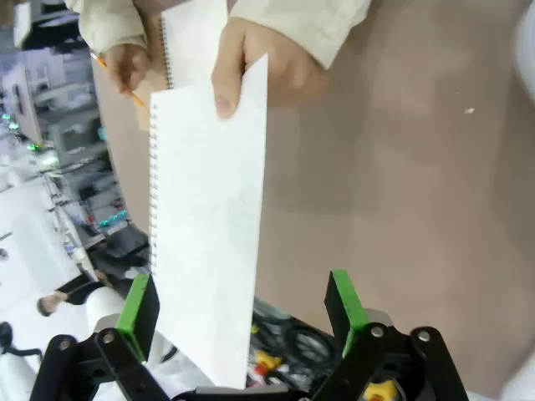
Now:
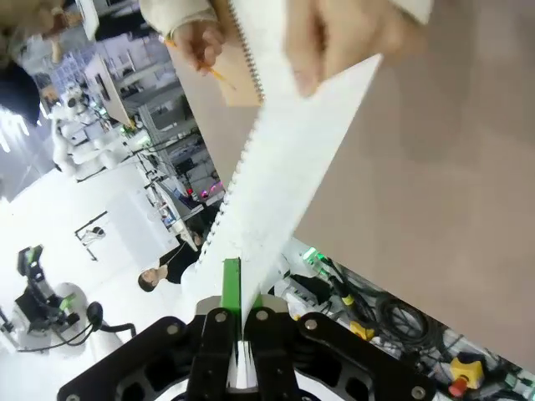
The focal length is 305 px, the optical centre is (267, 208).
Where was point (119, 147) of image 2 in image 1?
[27, 165]
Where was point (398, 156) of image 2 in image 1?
[303, 187]
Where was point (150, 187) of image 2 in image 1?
[54, 211]
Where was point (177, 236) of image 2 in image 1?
[78, 264]
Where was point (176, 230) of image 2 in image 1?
[78, 259]
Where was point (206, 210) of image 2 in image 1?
[106, 240]
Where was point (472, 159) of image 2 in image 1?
[372, 190]
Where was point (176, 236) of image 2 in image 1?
[77, 265]
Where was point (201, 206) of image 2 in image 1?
[102, 235]
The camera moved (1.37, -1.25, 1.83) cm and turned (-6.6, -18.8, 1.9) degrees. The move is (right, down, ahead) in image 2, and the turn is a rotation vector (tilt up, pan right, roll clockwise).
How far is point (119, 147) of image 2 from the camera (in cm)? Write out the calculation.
Same point in image 1: (27, 165)
Lens distortion: too large to triangulate
Depth by eye ≈ 210.3 cm
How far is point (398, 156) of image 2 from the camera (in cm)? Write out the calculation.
Same point in image 1: (303, 187)
Lens distortion: too large to triangulate
Depth by eye ≈ 31.5 cm
